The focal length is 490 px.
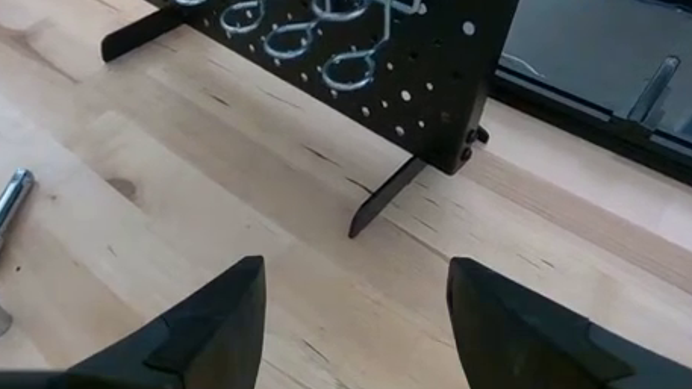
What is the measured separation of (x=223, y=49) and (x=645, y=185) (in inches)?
12.56

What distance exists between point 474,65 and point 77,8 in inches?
15.16

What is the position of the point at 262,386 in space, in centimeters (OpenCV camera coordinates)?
(-3.9, 8.9, 22.5)

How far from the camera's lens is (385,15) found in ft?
0.807

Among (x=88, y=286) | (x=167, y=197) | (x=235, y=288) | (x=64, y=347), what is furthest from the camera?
(x=167, y=197)

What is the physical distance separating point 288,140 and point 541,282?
0.177 metres

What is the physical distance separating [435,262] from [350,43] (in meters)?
0.130

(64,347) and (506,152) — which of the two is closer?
(64,347)

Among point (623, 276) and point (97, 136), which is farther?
point (97, 136)

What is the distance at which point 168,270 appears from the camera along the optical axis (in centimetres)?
26.2

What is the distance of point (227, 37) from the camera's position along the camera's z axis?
352mm

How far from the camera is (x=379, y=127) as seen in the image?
298 millimetres

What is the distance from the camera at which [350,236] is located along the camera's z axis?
0.278 metres

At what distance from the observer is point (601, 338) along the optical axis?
0.233 ft

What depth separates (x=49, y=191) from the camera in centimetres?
29.4

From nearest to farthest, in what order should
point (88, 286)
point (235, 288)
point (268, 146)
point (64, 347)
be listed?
1. point (235, 288)
2. point (64, 347)
3. point (88, 286)
4. point (268, 146)

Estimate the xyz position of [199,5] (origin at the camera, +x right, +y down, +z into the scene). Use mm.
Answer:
(-108, -139, 351)

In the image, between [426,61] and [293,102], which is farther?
[293,102]

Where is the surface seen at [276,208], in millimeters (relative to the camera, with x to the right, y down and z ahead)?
(-42, 8, 292)

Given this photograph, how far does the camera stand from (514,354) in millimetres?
79

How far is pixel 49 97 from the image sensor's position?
35.1cm

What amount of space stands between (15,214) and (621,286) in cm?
34.5
